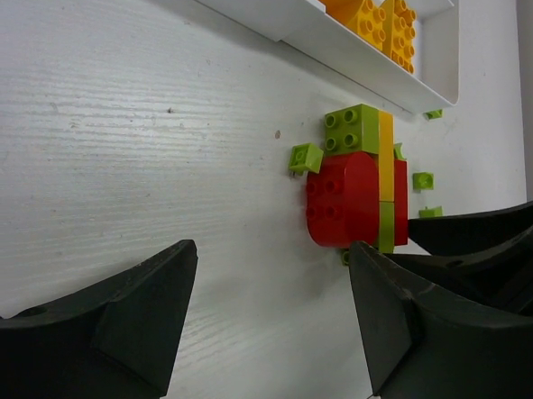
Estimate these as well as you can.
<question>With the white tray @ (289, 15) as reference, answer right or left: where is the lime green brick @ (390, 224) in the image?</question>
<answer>right</answer>
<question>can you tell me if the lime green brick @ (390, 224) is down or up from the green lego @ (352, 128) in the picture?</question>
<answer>down</answer>
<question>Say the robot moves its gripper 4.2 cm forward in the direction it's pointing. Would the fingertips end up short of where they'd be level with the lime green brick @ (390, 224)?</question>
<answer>Yes</answer>
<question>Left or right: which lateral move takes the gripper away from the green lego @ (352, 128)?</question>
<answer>left</answer>
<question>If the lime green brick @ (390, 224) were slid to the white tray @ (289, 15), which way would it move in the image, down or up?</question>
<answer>up</answer>
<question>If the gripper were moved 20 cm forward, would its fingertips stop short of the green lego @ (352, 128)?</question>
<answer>No</answer>
